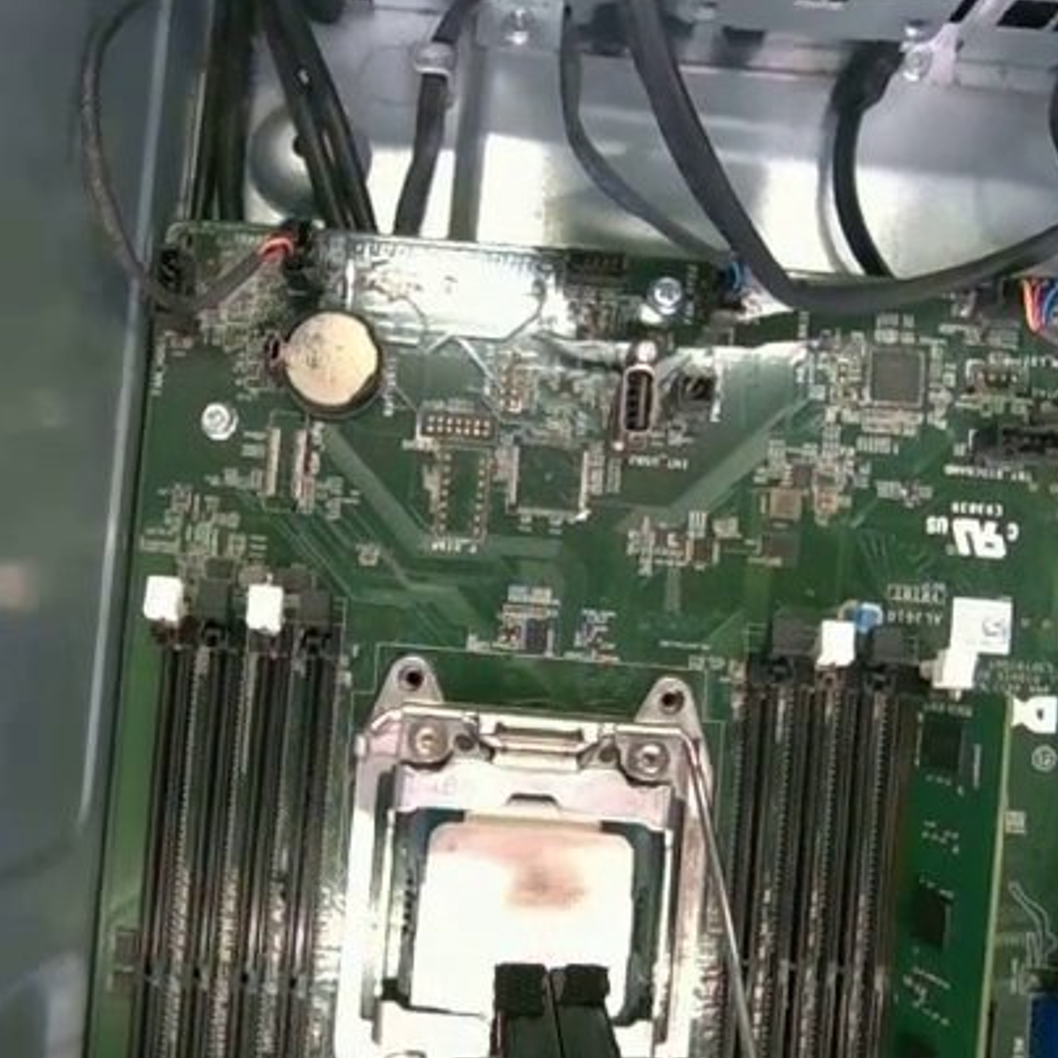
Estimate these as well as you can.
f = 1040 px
If this photo were rotated a quarter turn anticlockwise, which part would the coin battery @ (323, 360) end up in, bottom or top? Answer in JSON. Answer: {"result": "bottom"}
After a pan to centre the coin battery @ (323, 360) that stops halfway, on which side of centre does the coin battery @ (323, 360) remain, right or left? Answer in JSON. Answer: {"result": "left"}
